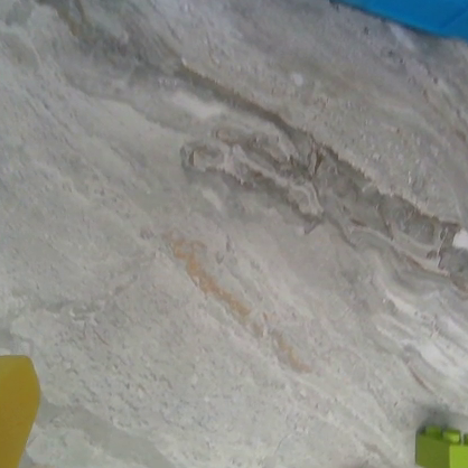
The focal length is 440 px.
The hand-frame displacement from the fingertips to the lime green brick is 12.3 cm right, 17.2 cm down and 10.7 cm forward.
